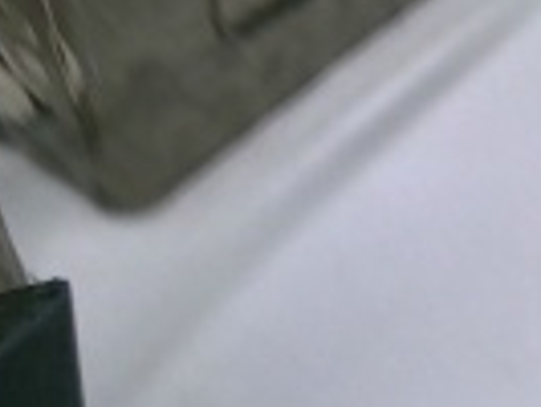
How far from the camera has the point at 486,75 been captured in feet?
0.805

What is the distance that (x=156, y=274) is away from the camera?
20.3 centimetres

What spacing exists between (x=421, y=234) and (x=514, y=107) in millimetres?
54

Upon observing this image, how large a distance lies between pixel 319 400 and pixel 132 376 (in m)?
0.039

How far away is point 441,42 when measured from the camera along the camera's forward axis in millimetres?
256

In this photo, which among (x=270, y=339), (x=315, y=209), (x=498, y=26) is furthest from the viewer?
(x=498, y=26)

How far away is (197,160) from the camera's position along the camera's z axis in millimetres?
218

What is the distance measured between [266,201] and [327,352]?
0.046m

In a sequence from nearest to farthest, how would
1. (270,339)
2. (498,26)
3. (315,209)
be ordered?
(270,339) → (315,209) → (498,26)

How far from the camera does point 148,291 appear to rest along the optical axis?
0.656 feet

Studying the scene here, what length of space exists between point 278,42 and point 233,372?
0.083m

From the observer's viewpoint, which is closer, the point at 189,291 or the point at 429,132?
the point at 189,291

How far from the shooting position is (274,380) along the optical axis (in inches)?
7.17

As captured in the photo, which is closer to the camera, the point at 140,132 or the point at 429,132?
the point at 140,132

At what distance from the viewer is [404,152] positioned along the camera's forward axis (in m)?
0.225

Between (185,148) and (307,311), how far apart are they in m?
0.049

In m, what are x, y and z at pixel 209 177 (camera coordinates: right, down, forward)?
(-0.014, -0.006, 0.223)

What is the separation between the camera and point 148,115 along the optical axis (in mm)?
198

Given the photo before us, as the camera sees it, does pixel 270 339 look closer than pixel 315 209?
Yes

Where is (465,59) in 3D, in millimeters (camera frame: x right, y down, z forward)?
(56, -41, 251)

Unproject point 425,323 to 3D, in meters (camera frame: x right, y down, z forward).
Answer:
(0.034, 0.026, 0.189)

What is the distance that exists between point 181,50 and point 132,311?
0.186 feet

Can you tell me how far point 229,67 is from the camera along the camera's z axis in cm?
21.1
